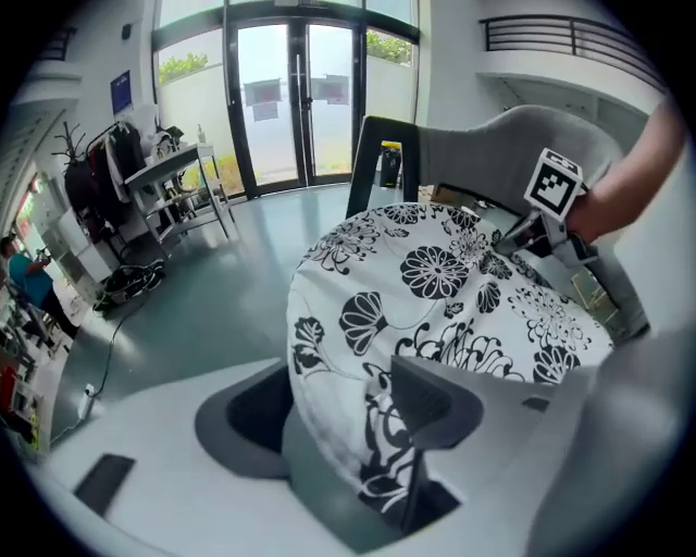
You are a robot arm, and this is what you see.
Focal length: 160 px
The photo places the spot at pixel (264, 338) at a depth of five hundred eighty-five millimetres.
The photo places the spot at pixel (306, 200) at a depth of one thousand six hundred ninety-six millimetres.
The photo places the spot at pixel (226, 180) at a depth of one thousand five hundred ninety millimetres.
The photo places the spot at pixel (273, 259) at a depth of nine hundred forty-one millimetres.
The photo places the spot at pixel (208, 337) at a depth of five hundred sixty-six millimetres.
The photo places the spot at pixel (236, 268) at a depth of eight hundred eighty-three millimetres.
